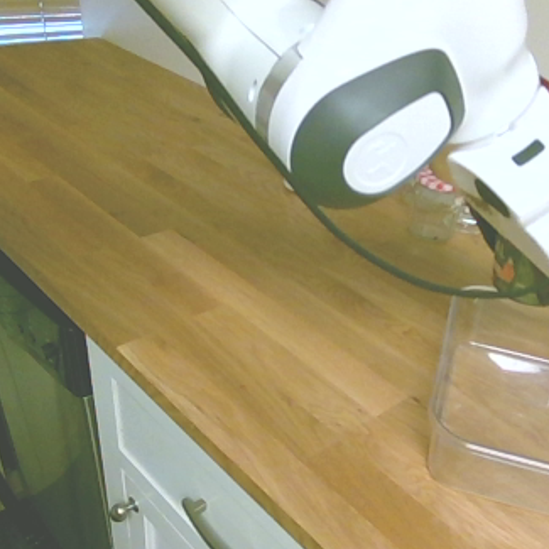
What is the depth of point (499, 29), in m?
0.365
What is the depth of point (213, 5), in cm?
40.5
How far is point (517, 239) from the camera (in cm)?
49.0
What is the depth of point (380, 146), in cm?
36.9
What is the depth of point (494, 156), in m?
0.427
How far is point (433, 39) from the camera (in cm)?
35.7
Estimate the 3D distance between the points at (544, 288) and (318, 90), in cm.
27.8
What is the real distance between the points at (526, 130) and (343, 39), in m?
0.141
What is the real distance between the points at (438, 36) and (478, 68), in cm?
3.5
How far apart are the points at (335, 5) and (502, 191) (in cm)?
15.2
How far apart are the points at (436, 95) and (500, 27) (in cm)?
5.3
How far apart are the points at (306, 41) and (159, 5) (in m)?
0.096
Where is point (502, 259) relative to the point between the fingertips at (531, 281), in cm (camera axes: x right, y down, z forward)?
-2.2, -2.2, 1.4
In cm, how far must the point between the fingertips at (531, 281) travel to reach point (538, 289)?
5.4
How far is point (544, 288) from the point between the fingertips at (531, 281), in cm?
7.0
